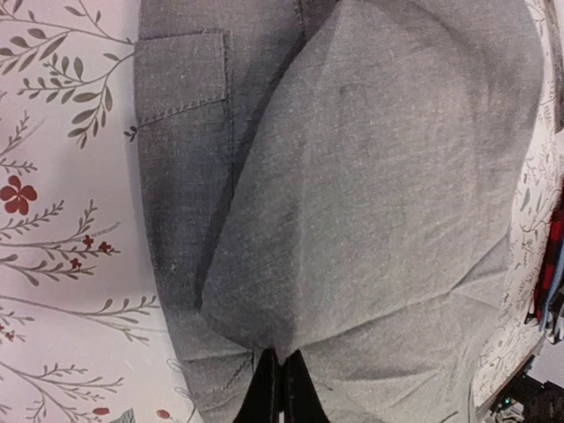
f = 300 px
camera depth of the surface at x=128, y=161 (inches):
3.7
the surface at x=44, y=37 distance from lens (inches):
2.8
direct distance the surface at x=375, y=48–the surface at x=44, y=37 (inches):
5.6
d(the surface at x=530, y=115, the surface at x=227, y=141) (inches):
12.5
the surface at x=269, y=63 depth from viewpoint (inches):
4.2
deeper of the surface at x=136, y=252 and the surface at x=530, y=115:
surface at x=530, y=115
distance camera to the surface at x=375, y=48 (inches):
5.0
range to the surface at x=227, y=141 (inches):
4.2
